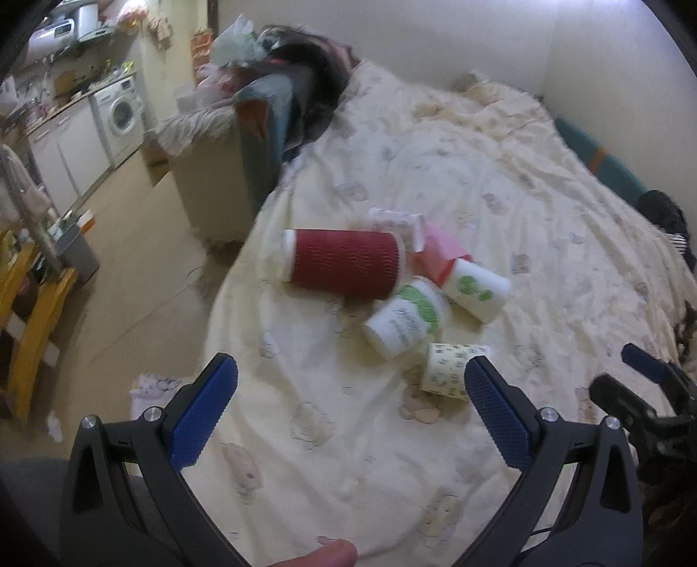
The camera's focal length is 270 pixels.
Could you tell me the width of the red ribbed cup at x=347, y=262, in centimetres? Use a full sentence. The breadth of the red ribbed cup at x=347, y=262 is about 7.2 cm.
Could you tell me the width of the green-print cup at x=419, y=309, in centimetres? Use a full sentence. The breadth of the green-print cup at x=419, y=309 is about 5.8 cm.
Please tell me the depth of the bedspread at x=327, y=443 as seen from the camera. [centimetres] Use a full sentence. Relative to the camera, the bedspread at x=327, y=443 sits at a depth of 21.6 cm.
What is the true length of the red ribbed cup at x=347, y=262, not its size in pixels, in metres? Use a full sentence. Based on the photo, the length of the red ribbed cup at x=347, y=262 is estimated at 0.122 m.
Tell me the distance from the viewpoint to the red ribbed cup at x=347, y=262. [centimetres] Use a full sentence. The red ribbed cup at x=347, y=262 has a depth from the camera of 28.6 cm.
